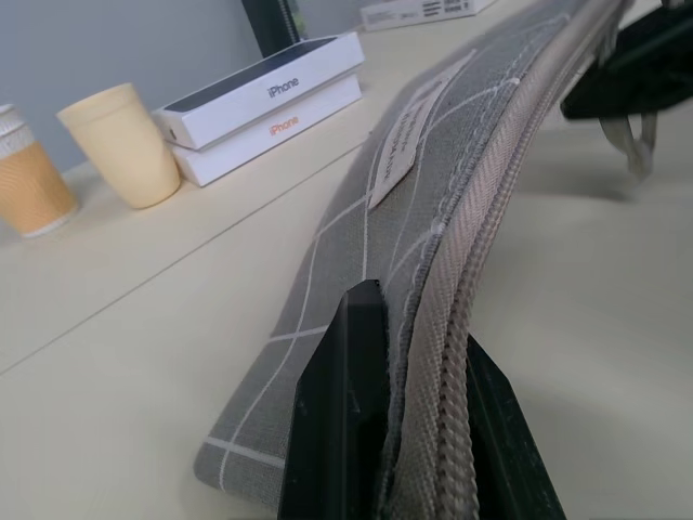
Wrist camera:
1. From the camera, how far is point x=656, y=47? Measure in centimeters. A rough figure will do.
It's 13 centimeters away.
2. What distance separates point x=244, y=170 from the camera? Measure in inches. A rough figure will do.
Close to 14 inches.
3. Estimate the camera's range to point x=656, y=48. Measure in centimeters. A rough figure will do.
Around 13 centimeters.
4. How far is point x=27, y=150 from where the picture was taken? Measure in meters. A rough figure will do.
Depth: 0.36 meters.
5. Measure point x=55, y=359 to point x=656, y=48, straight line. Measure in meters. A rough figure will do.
approx 0.29 meters
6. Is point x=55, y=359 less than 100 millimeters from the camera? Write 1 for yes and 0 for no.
0
